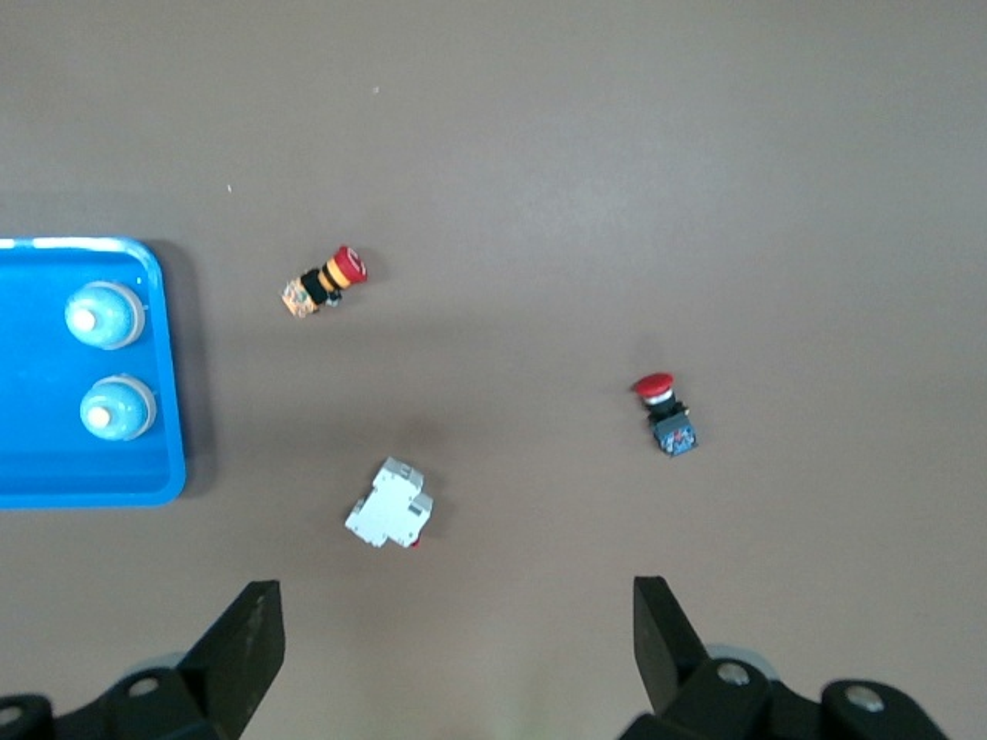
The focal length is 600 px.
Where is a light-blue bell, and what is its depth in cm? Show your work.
Pixel: (104, 315)
Opposite edges: (97, 345), (113, 284)
Size in the image = √((113 - 97)² + (345 - 284)²) = 63 px
Real size ≈ 5.9 cm
Distance from the camera = focal length · real size / size in the image = 600 · 5.9 / 63 = 56.2 cm
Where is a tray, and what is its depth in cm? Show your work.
Pixel: (56, 466)
Opposite edges: (92, 238), (92, 506)
Size in the image = 506 - 238 = 268 px
Real size ≈ 26.5 cm
Distance from the camera = focal length · real size / size in the image = 600 · 26.5 / 268 = 59.3 cm
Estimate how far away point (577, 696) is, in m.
0.676
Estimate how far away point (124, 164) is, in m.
0.561
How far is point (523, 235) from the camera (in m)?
0.576
